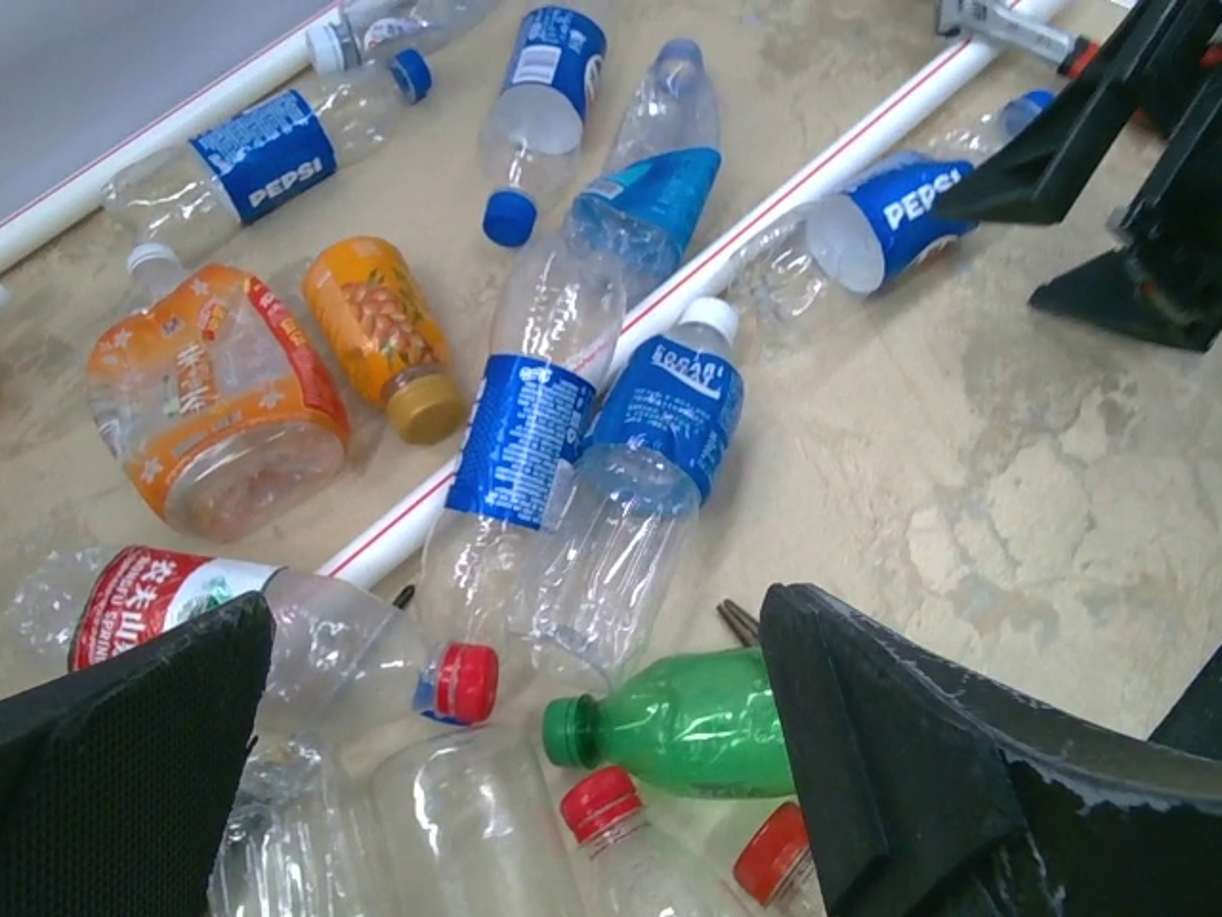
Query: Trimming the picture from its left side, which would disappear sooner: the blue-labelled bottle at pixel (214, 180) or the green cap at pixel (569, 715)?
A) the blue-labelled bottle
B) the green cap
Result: A
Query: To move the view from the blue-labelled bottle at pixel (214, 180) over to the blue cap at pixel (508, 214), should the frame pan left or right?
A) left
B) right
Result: B
